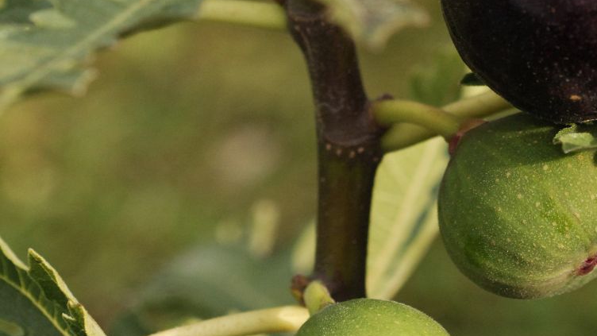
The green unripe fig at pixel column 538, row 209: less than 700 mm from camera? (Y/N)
Y
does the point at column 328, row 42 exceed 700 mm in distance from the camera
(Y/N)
N
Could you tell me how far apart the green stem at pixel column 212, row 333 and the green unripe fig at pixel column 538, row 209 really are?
Around 61 mm, point to point.
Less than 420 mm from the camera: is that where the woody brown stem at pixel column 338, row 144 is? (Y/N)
Y
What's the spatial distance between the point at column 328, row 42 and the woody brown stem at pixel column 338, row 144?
Around 19 mm.
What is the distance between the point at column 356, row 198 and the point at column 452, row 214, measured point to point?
About 22 mm apart.
